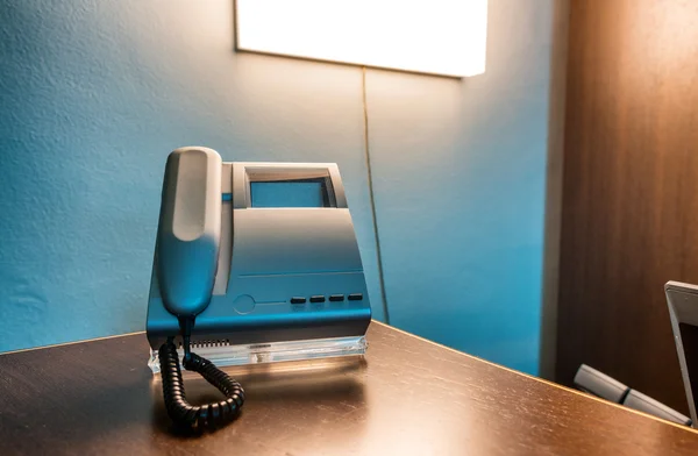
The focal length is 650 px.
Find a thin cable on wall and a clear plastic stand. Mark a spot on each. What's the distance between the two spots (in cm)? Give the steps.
Thin cable on wall: pixel (370, 192), depth: about 100.0 cm
Clear plastic stand: pixel (271, 350), depth: about 60.7 cm
Gap in the image plane: about 19.9 cm
Depth gap = 100.0 - 60.7 = 39.3 cm
Straight-line distance = sqrt(gap in the image plane^2 + depth gap^2) = sqrt(19.9^2 + 39.3^2) = 44.1 cm
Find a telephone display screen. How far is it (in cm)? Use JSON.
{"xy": [290, 193], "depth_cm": 73.6}
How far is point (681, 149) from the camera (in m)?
0.997
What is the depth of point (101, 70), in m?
0.791
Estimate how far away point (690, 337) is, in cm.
62.8
